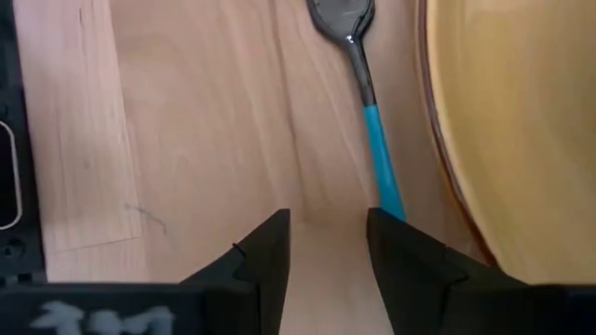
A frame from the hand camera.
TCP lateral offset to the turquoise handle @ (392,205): Right by 2 cm
